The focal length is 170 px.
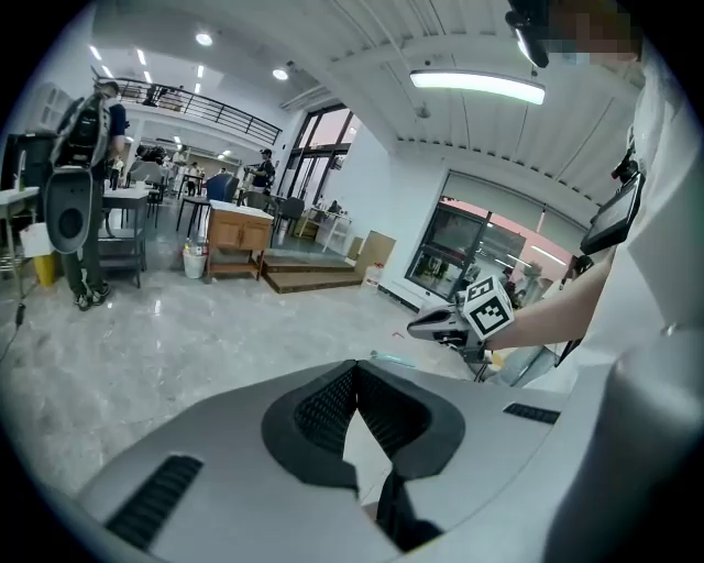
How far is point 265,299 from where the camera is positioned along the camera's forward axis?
155.1 cm

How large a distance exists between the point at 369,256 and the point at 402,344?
190.7cm

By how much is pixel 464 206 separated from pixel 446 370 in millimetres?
2612

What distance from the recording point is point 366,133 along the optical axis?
3.148 metres

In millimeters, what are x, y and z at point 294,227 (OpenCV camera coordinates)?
(-1268, -1176, 3431)

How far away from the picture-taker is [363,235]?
3.346 meters

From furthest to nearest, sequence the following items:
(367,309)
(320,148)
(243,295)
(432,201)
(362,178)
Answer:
(320,148)
(362,178)
(432,201)
(367,309)
(243,295)

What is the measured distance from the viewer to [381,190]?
308.3 cm

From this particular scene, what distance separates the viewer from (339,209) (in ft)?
9.831

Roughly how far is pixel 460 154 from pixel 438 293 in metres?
2.481

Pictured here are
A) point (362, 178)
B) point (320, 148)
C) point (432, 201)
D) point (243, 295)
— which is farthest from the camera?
point (320, 148)

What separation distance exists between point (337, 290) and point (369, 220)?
170.6 centimetres

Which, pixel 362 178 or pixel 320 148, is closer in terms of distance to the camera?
pixel 362 178

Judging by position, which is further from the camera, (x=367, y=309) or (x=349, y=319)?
(x=367, y=309)

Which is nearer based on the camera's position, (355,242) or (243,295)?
(243,295)

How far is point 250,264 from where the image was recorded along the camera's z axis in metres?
1.837

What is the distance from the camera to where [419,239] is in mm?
2814

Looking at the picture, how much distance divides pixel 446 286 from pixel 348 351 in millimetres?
2235

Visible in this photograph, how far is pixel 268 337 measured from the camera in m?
1.154

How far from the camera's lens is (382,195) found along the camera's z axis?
121.24 inches

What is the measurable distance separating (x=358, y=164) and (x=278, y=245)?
258.3 centimetres

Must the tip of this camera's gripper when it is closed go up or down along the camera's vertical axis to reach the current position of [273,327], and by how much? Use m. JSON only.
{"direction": "down", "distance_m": 0.324}

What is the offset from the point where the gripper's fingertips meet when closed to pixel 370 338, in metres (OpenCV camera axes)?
(0.170, 0.528, 1.530)

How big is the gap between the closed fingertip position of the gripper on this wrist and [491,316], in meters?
0.234

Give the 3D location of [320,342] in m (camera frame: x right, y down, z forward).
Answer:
(-0.266, 0.514, 1.330)

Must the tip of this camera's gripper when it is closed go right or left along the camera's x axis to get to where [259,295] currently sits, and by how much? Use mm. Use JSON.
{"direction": "left", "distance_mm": 963}

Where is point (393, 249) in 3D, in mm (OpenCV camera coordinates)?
(755, -595, 3023)
